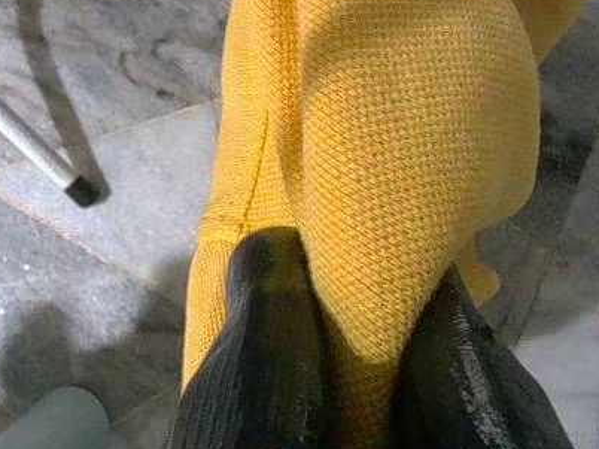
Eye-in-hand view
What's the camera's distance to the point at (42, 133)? Somewhere near 656 mm.
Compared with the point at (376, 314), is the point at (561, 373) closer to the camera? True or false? False
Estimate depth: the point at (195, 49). That's 633 mm.
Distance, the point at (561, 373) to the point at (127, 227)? It comes to 493 mm.
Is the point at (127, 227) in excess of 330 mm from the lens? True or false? True
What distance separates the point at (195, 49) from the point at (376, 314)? Just about 611 mm.
